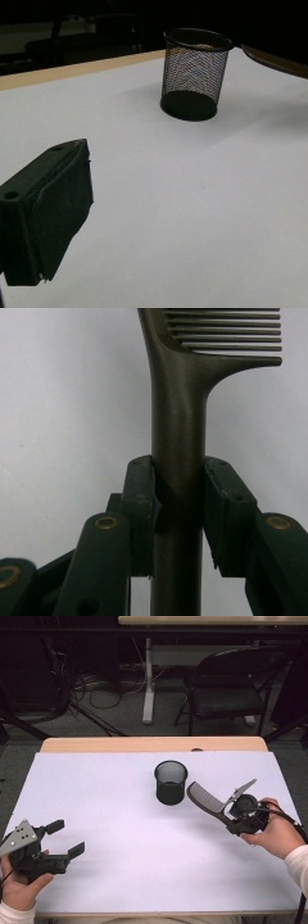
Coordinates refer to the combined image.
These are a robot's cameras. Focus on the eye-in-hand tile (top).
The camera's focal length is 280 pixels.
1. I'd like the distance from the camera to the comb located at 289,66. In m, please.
Roughly 0.366 metres.
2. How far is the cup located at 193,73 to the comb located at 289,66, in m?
Roughly 0.133 metres.
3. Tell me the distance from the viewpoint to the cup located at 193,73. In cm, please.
Roughly 33.6 centimetres.
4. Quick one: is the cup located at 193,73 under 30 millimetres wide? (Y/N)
N.
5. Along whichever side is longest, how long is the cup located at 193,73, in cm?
Roughly 12.6 centimetres.
